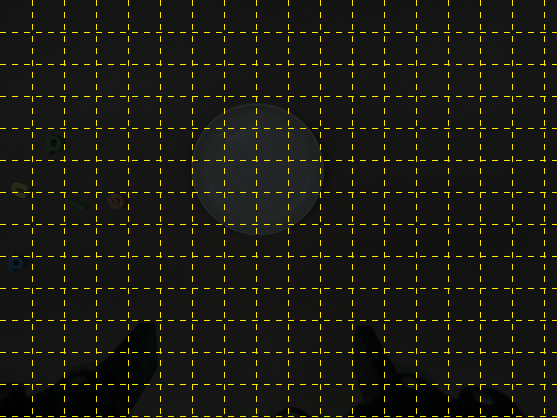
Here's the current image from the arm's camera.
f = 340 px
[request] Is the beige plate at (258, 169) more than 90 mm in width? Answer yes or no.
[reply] Yes
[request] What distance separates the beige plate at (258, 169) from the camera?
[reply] It's about 520 mm away.
